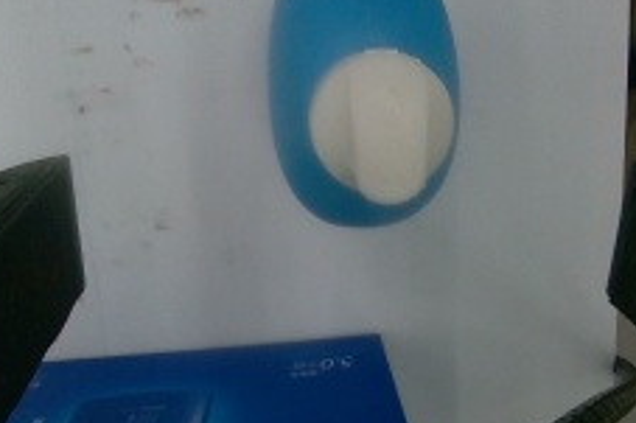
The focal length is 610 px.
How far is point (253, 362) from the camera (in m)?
0.329
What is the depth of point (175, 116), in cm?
32.4
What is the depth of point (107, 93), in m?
0.321
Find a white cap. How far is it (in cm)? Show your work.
Position in the image: (379, 116)
Endpoints: (331, 72), (432, 173)
Span in pixels = √((432 - 331)² + (173 - 72)²) = 143 px
True span ≈ 3.2 cm
Depth = focal length × true span / span in pixels = 610 × 3.2 / 143 = 13.7 cm
